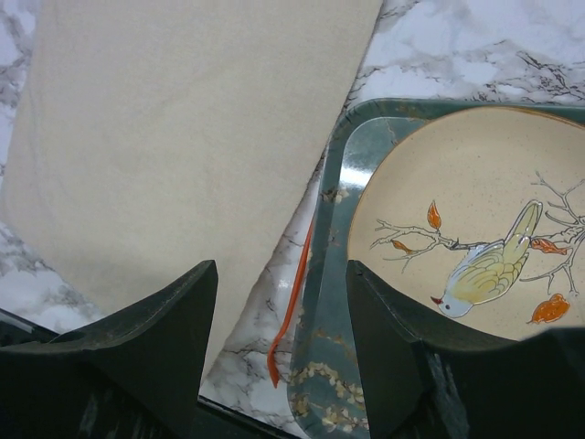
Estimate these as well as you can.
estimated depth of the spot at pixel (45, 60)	50.9 cm.
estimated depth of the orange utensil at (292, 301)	34.5 cm.
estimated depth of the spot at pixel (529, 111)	23.5 cm.
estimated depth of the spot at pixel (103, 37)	45.6 cm.
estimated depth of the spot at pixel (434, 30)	29.2 cm.
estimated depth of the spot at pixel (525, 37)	26.5 cm.
